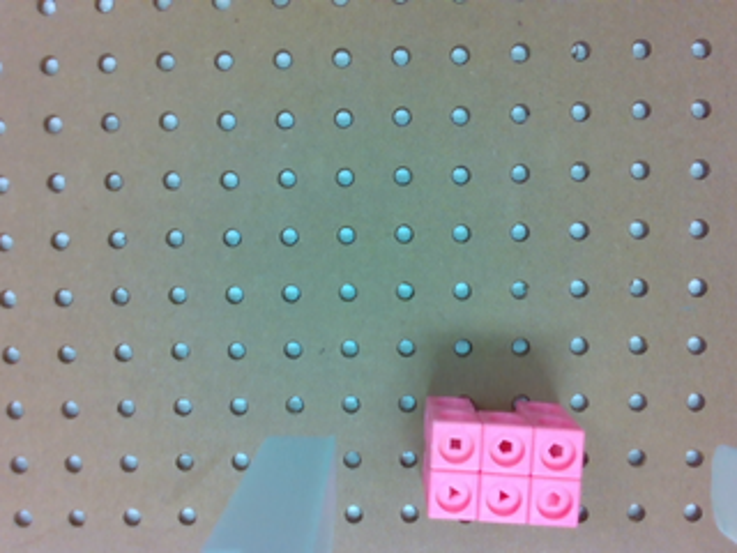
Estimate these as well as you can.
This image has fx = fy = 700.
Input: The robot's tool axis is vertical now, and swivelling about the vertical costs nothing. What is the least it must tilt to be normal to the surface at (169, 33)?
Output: 0 degrees
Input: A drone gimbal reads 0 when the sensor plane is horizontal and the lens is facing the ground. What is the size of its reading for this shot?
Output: 5 degrees
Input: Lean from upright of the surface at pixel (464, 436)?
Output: 80 degrees
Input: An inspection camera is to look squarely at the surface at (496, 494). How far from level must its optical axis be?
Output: 81 degrees
